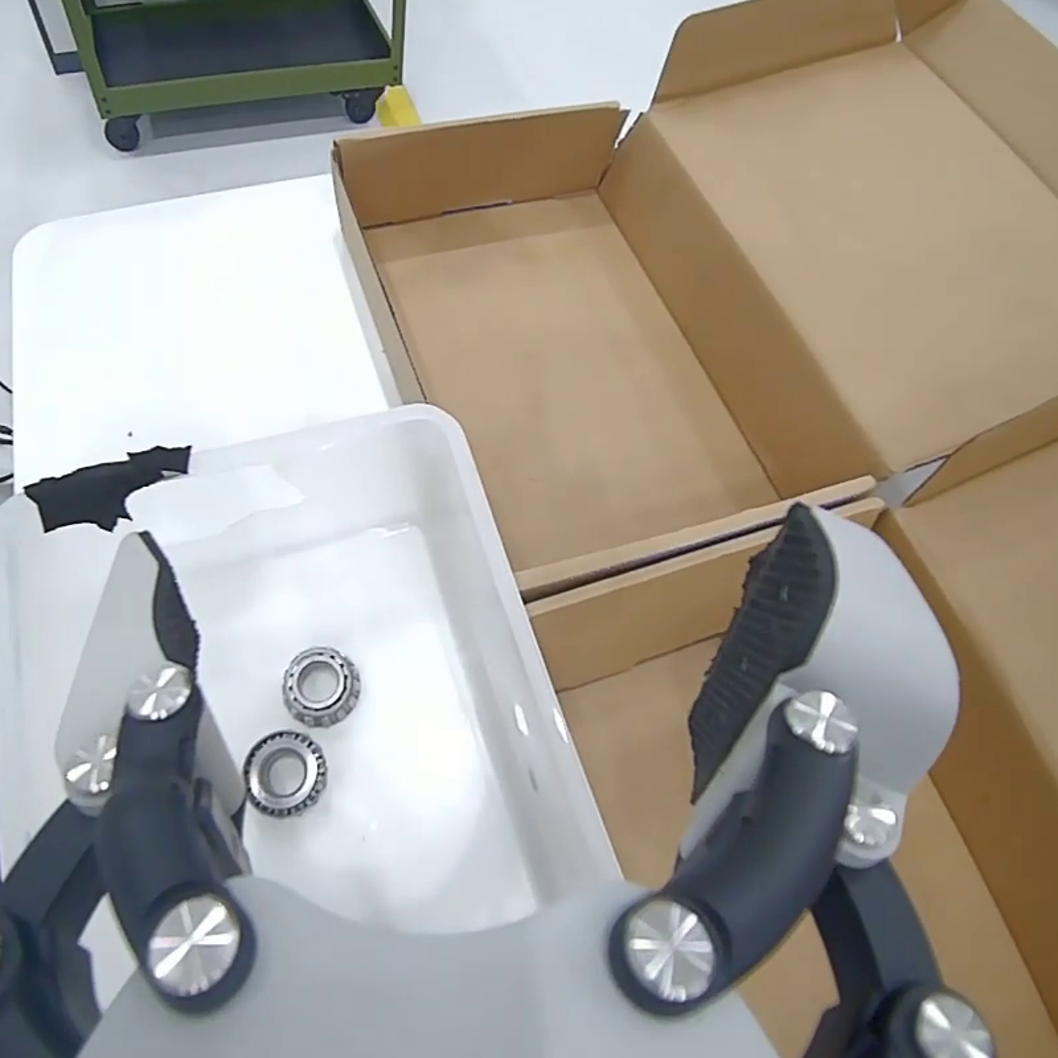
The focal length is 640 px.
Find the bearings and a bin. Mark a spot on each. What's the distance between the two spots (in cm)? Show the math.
Bearings: at (324, 681), depth ≈ 31.1 cm
Bin: at (487, 530), depth ≈ 25.7 cm
Difference in the image plane ≈ 10.9 cm
Depth difference = 31.1 - 25.7 = 5.4 cm
Distance = √(difference in the image plane² + depth difference²) = √(10.9² + 5.4²) = 12.2 cm
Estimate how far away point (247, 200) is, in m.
0.459
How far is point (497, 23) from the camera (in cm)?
156.7
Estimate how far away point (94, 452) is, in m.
0.367
